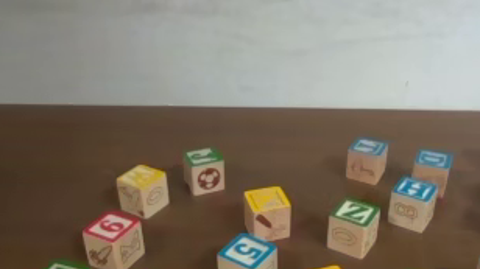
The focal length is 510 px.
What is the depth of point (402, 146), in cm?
53.9
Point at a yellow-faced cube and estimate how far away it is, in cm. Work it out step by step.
Location: (142, 187)
Endpoints: (139, 165), (146, 216)
Size in pixels = sqrt((146 - 139)^2 + (216 - 165)^2) = 51 px
Real size ≈ 4.5 cm
Distance = focal length * real size / size in pixels = 510 * 4.5 / 51 = 45.0 cm
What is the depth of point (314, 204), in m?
0.443
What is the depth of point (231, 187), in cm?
46.8
